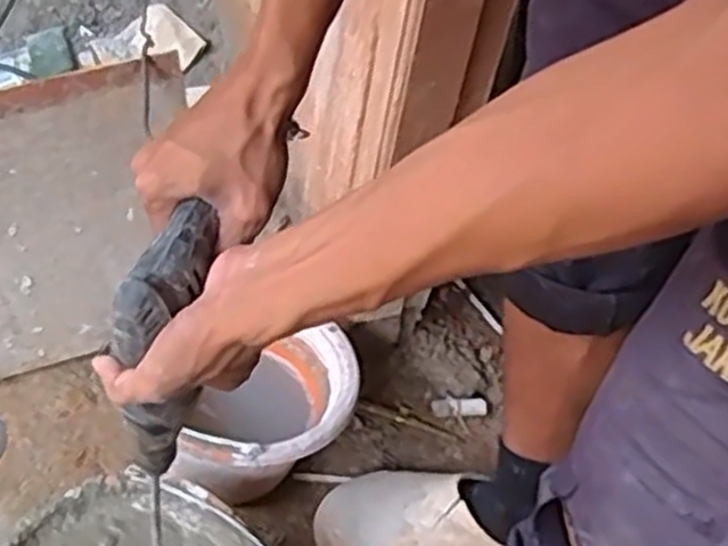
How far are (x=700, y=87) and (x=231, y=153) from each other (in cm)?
25.4

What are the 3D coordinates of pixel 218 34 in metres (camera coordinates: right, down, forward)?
(-0.242, -0.389, 1.383)

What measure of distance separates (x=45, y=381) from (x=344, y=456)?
37.8cm

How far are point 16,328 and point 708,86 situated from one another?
34.01 inches

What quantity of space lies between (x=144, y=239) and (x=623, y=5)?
630 mm

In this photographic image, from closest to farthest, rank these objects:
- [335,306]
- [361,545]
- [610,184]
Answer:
[610,184] < [335,306] < [361,545]

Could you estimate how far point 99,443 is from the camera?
3.170 feet

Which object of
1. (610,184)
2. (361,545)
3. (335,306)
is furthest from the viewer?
(361,545)

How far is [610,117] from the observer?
334 mm

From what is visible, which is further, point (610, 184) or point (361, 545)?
point (361, 545)

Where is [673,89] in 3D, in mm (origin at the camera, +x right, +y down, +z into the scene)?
(100, -62, 319)

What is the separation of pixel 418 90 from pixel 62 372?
55.1 centimetres

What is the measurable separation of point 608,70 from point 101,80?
2.294 ft

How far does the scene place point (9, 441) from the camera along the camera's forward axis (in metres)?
0.949

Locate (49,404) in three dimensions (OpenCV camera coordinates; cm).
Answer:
(-38.3, 16.1, 99.1)

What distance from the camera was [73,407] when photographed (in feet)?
3.256

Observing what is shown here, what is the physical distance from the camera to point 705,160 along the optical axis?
1.023 feet

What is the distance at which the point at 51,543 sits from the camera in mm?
762

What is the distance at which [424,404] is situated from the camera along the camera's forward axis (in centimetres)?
109.5

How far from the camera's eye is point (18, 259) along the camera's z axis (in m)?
0.947

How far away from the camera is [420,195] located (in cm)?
38.6

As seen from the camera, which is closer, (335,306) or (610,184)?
(610,184)

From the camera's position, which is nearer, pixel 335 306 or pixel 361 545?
pixel 335 306
